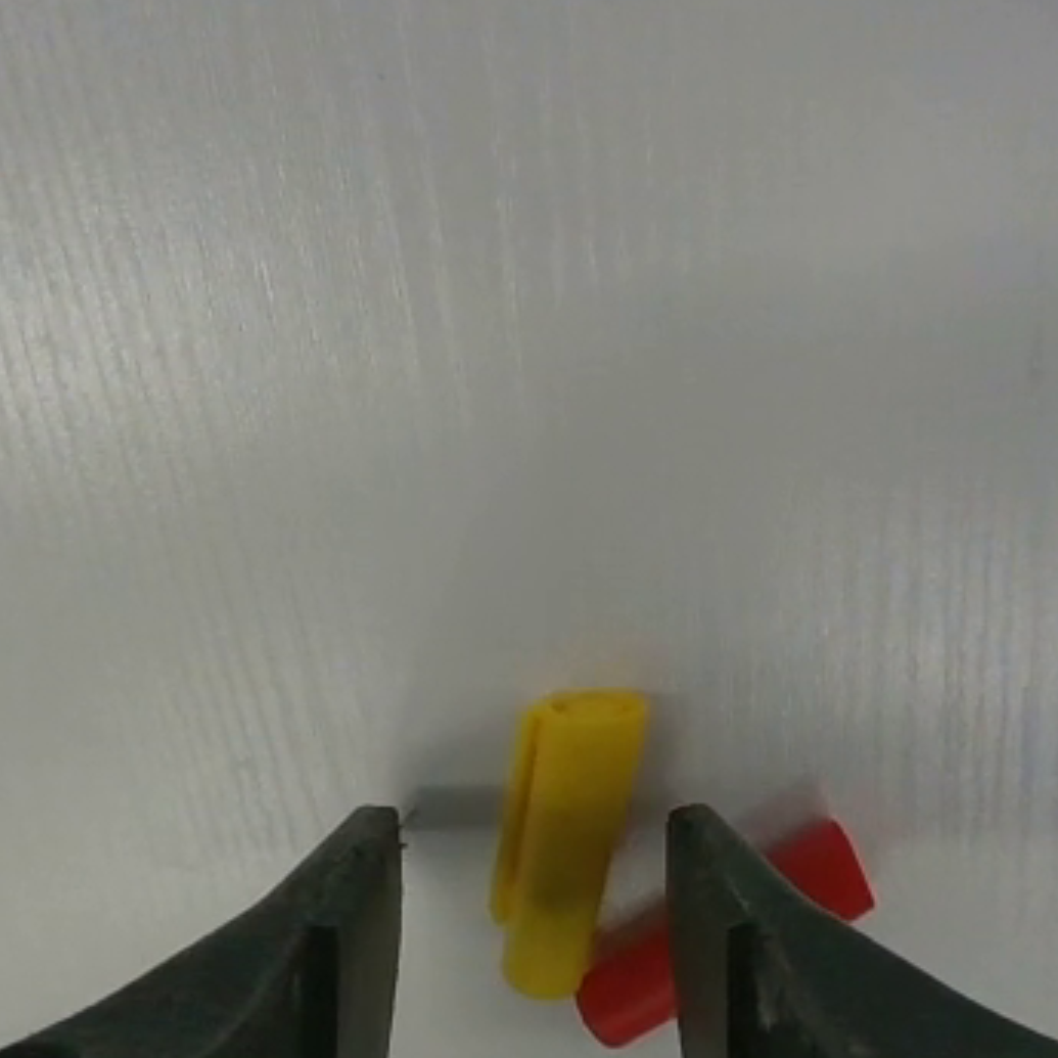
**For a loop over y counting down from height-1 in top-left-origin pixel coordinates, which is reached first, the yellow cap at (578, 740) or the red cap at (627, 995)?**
the red cap

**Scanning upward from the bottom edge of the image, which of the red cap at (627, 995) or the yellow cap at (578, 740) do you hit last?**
the yellow cap

